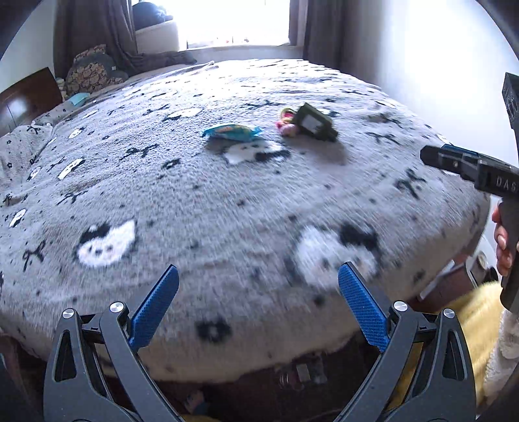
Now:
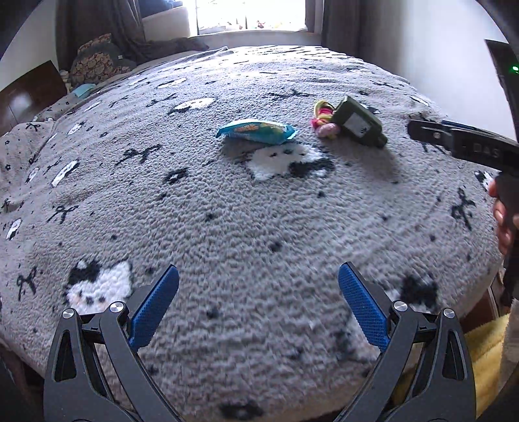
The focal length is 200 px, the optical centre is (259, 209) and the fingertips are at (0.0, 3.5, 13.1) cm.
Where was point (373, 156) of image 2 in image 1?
[325, 147]
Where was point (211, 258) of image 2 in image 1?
[196, 211]
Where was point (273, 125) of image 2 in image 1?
[245, 126]
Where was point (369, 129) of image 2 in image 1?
[322, 126]
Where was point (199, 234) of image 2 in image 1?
[188, 197]
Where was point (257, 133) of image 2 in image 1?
[232, 132]
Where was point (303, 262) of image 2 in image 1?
[260, 212]
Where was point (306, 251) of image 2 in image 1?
[263, 205]
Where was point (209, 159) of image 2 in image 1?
[196, 152]
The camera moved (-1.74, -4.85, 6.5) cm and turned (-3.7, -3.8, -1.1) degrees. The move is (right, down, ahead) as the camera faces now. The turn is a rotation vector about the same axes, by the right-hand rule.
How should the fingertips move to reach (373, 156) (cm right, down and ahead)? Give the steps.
Match in image 1: (325, 147)
Lens distortion: too large to triangulate
Depth ≈ 21.8 cm
Right of the camera ≈ 14.3 cm
Down from the camera ≈ -6.7 cm
Offset = (right, down, depth) - fingertips = (14.3, -6.7, 21.8) - (0.0, 3.5, 13.1) = (14.3, -10.2, 8.7) cm
Would closing now pinch that exact spot? no
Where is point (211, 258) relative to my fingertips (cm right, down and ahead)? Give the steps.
Match in image 1: (196, 211)
Lens distortion: small
Corrected for the turn = (196, 211) rotated by (3.7, 3.8, 1.1) degrees = (210, 197)
Disparity in y = 197 - 258 = -61 px
Pixels from centre = 197 - 209 = -12 px
Depth = (focal length * move down - pixels from centre * move ahead) / disparity = (200 * (-4.85) - (-12) * 6.5) / (-61) = (-970 - (-78)) / (-61) = -892 / (-61) = 14.6 cm
Right of the camera ≈ -3.6 cm
Down from the camera ≈ 3.7 cm
Offset = (right, down, depth) - fingertips = (-3.6, 3.7, 14.6) - (0.0, 3.5, 13.1) = (-3.6, 0.2, 1.5) cm
Would closing now pinch that exact spot? maybe
